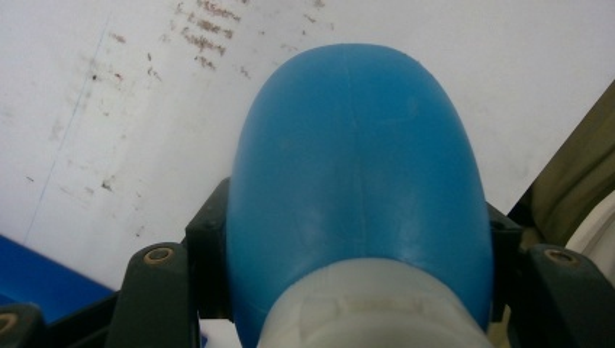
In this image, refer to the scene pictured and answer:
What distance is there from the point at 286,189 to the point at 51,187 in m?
0.247

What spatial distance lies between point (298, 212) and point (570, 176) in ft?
1.198

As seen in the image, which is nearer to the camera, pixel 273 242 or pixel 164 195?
pixel 273 242

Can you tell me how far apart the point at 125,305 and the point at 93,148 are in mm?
209

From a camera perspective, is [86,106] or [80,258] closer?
[86,106]

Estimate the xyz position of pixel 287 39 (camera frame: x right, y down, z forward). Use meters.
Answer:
(-0.013, -0.086, 0.201)

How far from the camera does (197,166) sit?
8.77 inches

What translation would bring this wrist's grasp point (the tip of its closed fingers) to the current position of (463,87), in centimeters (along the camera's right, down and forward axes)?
(9.1, -6.4, 9.0)

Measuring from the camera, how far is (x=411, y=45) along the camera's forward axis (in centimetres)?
19.9

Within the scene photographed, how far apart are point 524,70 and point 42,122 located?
1.077ft

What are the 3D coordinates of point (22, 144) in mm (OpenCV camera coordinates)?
(-206, -22, 226)

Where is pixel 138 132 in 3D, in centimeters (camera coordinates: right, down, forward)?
(-11.9, -2.9, 21.9)

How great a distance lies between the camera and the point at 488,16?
193 mm

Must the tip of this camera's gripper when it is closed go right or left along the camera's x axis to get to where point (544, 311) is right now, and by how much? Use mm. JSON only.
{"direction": "right", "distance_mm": 35}

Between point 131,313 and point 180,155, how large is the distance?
0.588 ft

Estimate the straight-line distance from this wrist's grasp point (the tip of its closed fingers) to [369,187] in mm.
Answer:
47

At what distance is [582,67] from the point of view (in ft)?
0.646

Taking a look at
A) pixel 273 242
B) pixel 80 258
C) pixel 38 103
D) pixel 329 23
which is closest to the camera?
pixel 273 242

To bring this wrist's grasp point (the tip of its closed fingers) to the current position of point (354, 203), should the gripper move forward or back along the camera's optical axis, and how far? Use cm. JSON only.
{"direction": "back", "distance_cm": 4.8}

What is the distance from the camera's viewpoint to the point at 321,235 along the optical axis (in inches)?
2.52

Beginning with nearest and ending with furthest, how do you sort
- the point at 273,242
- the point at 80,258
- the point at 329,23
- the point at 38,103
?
the point at 273,242 → the point at 329,23 → the point at 38,103 → the point at 80,258

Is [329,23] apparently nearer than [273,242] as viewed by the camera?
No

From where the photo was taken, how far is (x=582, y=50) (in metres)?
0.195

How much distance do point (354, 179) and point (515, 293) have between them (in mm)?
48

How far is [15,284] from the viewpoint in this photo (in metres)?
0.214

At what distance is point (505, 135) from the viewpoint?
0.209 meters

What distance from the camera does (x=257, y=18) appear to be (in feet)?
0.654
